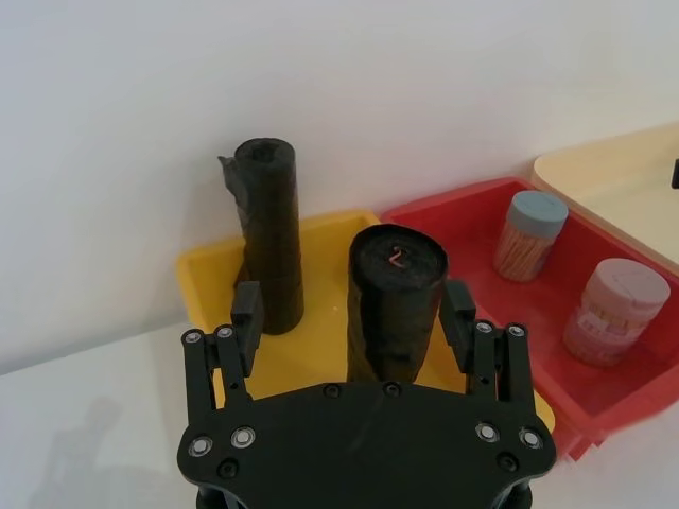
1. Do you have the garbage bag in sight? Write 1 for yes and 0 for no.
1
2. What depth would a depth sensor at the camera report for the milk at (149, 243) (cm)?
I can't see the milk here.
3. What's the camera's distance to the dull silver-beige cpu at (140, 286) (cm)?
The camera can't see the dull silver-beige cpu from here.
